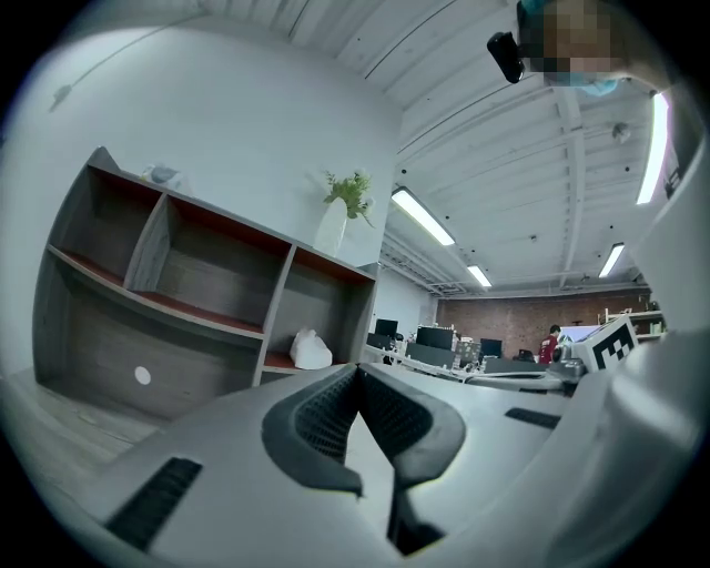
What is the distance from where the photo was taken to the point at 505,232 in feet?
6.967

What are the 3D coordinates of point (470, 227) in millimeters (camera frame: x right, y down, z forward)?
(1864, -924, 2324)

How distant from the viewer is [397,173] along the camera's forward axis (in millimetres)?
1779

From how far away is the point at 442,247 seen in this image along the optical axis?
305.5cm

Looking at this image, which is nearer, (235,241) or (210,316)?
(210,316)

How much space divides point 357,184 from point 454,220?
8.081ft

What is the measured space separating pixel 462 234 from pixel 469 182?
113.2cm

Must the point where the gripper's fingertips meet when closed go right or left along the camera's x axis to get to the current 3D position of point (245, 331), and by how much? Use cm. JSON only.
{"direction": "left", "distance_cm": 22.6}

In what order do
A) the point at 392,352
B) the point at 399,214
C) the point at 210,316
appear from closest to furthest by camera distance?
the point at 210,316
the point at 399,214
the point at 392,352

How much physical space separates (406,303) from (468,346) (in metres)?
2.537

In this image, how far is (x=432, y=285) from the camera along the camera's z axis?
463.2 cm

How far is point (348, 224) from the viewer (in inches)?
24.07

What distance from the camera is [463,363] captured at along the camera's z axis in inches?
78.35

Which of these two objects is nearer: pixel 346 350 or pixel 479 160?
pixel 346 350

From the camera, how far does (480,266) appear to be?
11.018ft

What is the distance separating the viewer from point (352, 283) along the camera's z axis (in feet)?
1.856

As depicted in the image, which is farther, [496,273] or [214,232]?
[496,273]

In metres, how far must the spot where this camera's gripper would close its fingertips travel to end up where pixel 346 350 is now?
0.423

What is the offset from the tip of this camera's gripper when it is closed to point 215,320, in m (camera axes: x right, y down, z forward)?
(-0.294, 0.019, 0.171)

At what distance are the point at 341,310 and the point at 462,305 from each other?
18.012 feet

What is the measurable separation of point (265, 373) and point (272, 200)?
1.650ft

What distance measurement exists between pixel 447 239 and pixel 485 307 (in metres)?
3.551

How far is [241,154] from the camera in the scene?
39.3cm

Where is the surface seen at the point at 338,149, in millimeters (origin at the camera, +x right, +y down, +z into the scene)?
(-73, -591, 609)

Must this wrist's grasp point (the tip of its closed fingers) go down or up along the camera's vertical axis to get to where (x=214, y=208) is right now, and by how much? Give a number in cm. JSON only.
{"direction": "up", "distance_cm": 20.9}

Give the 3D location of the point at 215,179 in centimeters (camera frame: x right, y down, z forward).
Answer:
(-40.7, -30.9, 35.4)

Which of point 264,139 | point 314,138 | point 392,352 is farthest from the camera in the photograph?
point 392,352
